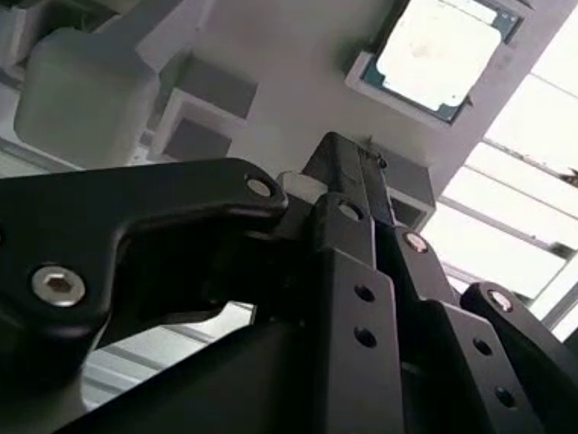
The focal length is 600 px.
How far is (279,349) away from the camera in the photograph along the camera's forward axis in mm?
87

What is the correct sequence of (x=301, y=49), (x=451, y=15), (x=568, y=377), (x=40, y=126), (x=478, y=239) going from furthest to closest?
(x=478, y=239), (x=301, y=49), (x=451, y=15), (x=40, y=126), (x=568, y=377)

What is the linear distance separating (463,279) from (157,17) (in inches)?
9.33

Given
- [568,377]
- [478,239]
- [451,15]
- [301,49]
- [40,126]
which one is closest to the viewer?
[568,377]

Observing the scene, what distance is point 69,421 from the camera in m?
0.070

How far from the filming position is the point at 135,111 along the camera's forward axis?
147 mm

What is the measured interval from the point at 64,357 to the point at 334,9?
0.223 m

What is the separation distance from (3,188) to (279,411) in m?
0.048

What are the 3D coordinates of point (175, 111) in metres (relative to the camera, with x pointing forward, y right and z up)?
(0.252, -0.048, 0.044)

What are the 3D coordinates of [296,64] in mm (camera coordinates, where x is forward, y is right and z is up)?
(275, 4, 70)

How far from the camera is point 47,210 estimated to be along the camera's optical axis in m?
0.084

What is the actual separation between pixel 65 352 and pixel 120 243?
0.020 m

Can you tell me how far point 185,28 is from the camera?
0.229 m

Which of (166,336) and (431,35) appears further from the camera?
(166,336)

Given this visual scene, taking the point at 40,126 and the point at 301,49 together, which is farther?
the point at 301,49

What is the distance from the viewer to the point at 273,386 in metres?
0.080

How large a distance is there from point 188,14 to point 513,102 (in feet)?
0.516

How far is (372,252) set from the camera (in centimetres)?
11.4

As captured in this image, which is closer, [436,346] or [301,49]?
[436,346]

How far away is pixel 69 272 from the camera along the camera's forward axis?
76 mm

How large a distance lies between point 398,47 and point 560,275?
0.564ft

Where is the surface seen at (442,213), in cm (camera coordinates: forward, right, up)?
(32.0, 8.2, 0.2)

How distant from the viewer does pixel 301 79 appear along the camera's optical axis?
279mm
